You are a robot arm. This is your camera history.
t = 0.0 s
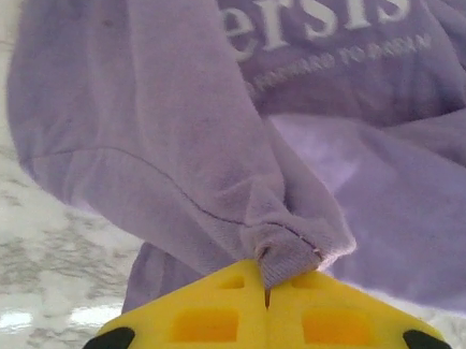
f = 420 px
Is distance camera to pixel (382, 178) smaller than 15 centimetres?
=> no
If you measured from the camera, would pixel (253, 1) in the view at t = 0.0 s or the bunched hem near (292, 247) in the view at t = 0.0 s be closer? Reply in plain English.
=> That's the bunched hem near (292, 247) in the view at t = 0.0 s.
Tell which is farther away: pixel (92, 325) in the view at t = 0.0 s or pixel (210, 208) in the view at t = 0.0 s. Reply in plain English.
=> I'd go with pixel (92, 325) in the view at t = 0.0 s.
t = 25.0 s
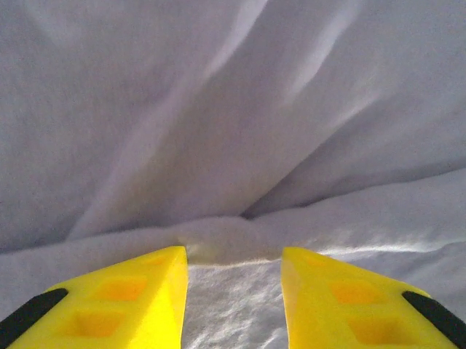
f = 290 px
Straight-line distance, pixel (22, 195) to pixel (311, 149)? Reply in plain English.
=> It's about 10.3 centimetres.
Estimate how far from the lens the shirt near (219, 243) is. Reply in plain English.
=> That's 10.1 centimetres.
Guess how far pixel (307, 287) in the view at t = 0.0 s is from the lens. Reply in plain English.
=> That's 8.0 centimetres.
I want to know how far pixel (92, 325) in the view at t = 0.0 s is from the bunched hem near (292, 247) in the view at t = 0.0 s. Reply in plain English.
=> Around 22.4 centimetres, point to point.
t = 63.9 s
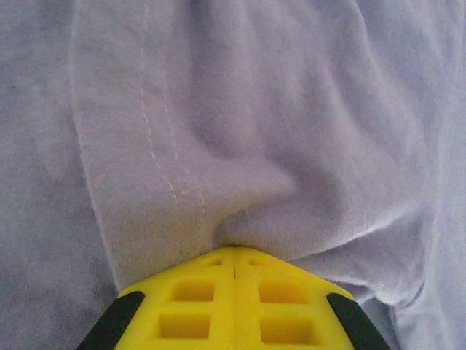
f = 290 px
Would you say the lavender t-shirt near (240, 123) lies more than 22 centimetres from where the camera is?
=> no
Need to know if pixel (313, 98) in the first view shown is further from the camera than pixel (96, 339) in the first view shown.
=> yes
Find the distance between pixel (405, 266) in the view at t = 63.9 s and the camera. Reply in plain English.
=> Pixel (405, 266) in the view at t = 63.9 s sits about 12.3 centimetres away.
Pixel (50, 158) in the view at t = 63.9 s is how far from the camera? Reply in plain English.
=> It's 7.9 centimetres away.
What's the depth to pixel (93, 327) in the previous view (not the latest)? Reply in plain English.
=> Pixel (93, 327) in the previous view (not the latest) sits about 6.1 centimetres away.
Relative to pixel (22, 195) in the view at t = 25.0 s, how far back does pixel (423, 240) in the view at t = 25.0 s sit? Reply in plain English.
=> Depth difference is 4.6 centimetres.
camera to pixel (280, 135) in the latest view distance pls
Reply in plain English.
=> The depth is 10.4 centimetres.
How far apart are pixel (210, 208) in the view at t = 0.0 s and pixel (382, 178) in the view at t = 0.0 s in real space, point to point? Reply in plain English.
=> Roughly 17.9 centimetres.
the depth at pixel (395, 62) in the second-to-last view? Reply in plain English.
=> That's 11.9 centimetres.
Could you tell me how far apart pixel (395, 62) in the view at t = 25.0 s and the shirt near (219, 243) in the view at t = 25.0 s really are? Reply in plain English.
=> 10.5 centimetres or so.
